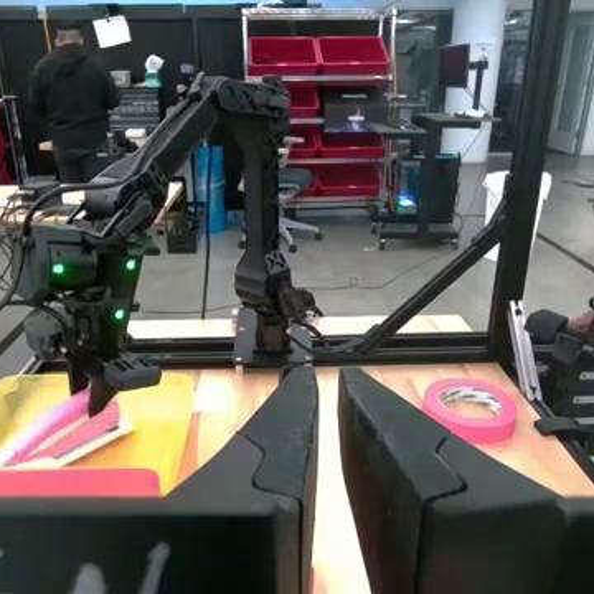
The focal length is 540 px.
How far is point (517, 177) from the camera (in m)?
0.74
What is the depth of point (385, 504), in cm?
7.4
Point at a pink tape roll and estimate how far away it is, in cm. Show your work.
Pixel: (487, 429)
Edges: (423, 401), (515, 420)
Size in pixels = sqrt((515 - 423)**2 + (420 - 401)**2) = 94 px
Real size ~ 11.6 cm
Depth = focal length * real size / size in pixels = 540 * 11.6 / 94 = 66.6 cm
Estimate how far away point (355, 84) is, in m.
3.76
